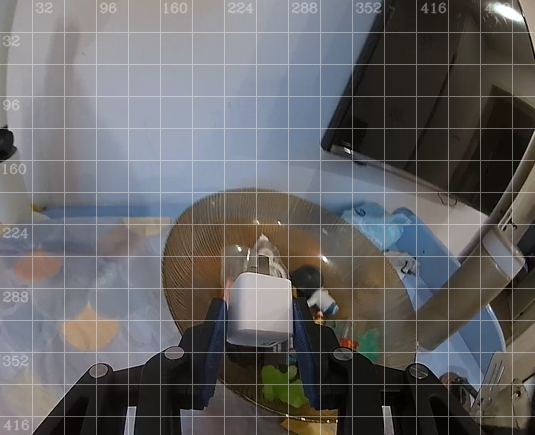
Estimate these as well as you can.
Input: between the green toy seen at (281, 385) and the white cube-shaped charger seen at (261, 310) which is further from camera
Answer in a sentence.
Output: The green toy is further away.
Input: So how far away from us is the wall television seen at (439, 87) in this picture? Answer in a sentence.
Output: It's 25.0 centimeters away.
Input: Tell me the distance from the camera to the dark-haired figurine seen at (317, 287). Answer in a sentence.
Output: It's about 28.6 centimeters away.
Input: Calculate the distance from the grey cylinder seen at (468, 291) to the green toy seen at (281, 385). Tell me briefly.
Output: Roughly 26.1 centimeters in a straight line.
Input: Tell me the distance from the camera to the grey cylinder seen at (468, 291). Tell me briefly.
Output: Roughly 24.1 centimeters.
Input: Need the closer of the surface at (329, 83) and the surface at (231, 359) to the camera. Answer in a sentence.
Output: The surface at (231, 359) sits closer.
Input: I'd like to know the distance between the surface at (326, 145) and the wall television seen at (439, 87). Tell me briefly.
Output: 19.4 centimeters
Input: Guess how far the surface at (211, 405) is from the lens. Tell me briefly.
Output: 16.3 centimeters from the camera.
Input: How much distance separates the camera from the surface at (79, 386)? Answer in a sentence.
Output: I'd estimate 5.0 centimeters.
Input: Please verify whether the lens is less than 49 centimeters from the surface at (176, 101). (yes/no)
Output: Yes.
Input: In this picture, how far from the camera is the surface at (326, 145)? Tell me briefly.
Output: 26.1 centimeters or so.
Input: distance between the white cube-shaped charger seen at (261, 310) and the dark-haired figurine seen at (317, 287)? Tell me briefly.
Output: Looks like 19.4 centimeters.
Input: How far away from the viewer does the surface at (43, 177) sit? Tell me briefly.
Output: 23.2 centimeters from the camera.
